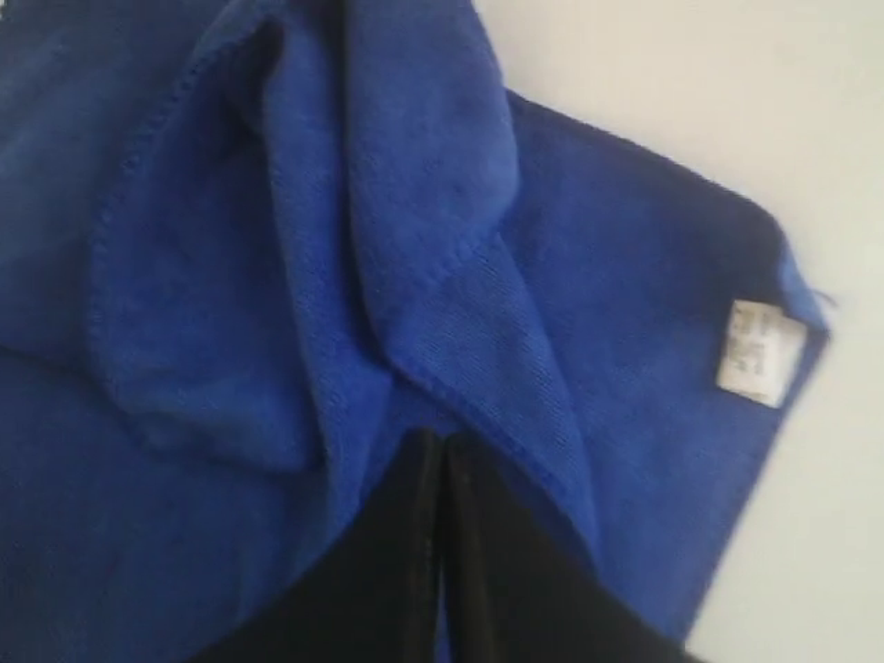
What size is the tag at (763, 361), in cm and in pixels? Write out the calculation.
Actual size ≈ 2.8 cm
Opposite edges: (755, 401), (775, 305)
Apparent size = √((775 - 755)² + (401 - 305)²) = 98 px
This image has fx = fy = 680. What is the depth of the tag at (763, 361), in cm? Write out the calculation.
Distance from the camera = focal length · actual size / apparent size = 680 · 2.8 / 98 = 19.4 cm
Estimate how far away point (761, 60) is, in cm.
20.7
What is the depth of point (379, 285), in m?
0.191
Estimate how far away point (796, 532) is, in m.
0.188
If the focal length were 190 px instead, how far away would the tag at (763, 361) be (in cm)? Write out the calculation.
Distance from the camera = focal length · actual size / apparent size = 190 · 2.8 / 98 = 5.4 cm
